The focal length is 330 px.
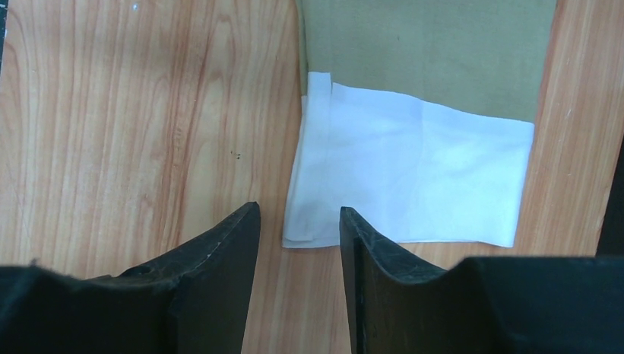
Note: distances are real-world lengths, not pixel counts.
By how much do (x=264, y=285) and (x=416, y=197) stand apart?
94 millimetres

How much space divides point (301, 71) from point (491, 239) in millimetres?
153

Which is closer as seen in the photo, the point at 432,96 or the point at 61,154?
the point at 61,154

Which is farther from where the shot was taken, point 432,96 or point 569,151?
point 569,151

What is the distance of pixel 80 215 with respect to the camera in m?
0.13

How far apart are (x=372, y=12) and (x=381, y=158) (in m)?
0.07

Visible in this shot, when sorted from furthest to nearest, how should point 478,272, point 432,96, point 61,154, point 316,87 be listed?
point 432,96 → point 316,87 → point 61,154 → point 478,272

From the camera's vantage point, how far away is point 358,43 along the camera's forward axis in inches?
6.35

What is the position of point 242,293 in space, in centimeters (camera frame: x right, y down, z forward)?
(-2.4, 3.9, 11.0)

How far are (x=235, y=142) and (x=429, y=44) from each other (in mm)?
115

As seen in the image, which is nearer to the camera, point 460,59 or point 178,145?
point 178,145

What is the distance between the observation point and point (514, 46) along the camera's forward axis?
0.632ft

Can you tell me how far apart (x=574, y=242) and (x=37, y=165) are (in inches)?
12.39

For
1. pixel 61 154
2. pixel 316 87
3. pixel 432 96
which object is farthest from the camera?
pixel 432 96

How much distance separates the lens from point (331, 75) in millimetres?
158

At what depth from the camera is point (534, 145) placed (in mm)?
208

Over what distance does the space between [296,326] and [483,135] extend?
0.15 meters

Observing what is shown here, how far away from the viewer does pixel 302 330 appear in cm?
16.8

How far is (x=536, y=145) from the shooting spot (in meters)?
0.21

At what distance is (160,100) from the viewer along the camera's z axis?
0.444ft

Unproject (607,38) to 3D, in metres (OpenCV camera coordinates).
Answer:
(0.200, -0.094, 0.218)

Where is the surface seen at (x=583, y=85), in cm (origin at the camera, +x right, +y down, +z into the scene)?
(18.2, -6.1, 21.6)

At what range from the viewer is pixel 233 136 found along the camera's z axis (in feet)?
0.48
